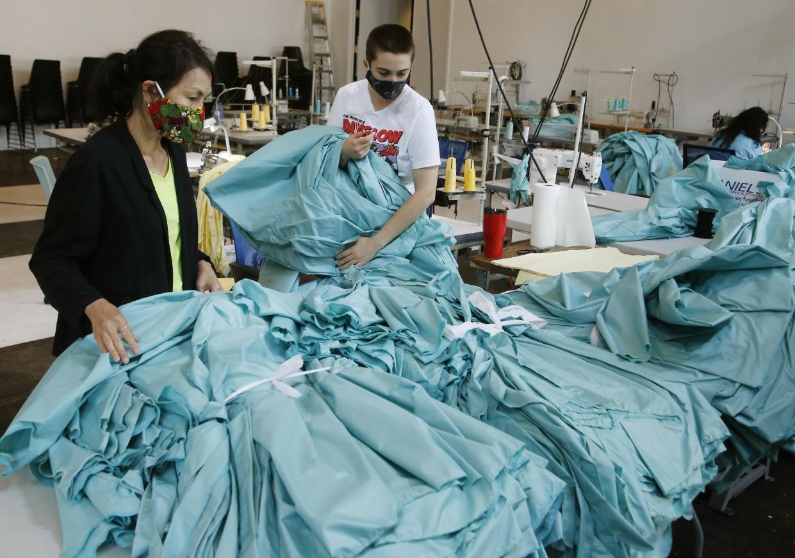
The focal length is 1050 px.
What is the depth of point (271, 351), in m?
2.582
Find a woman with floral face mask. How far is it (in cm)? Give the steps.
Location: (128, 197)
Edge pixels: (99, 347), (173, 30)
Size in the image = √((173 − 99)² + (347 − 30)²) = 326 px
Actual size ≈ 85.3 cm
Depth = focal length × actual size ÷ size in the image = 1050 × 85.3 ÷ 326 = 274.7 cm
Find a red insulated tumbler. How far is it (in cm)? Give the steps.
Location: (494, 231)
Edge pixels: (493, 258), (495, 210)
Size in the image = √((495 − 493)² + (258 − 210)²) = 48 px
Actual size ≈ 17.4 cm
Depth = focal length × actual size ÷ size in the image = 1050 × 17.4 ÷ 48 = 380.6 cm
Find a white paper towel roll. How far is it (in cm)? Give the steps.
Location: (544, 215)
Edge pixels: (542, 247), (547, 182)
Size in the image = √((547 − 542)² + (247 − 182)²) = 65 px
Actual size ≈ 23.7 cm
Depth = focal length × actual size ÷ size in the image = 1050 × 23.7 ÷ 65 = 382.8 cm
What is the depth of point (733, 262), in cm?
297.5
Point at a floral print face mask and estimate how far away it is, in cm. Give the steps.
Location: (175, 119)
Edge pixels: (149, 104), (200, 131)
Size in the image = √((200 − 149)² + (131 − 104)²) = 58 px
Actual size ≈ 15.0 cm
Depth = focal length × actual size ÷ size in the image = 1050 × 15.0 ÷ 58 = 271.6 cm
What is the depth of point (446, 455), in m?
2.254
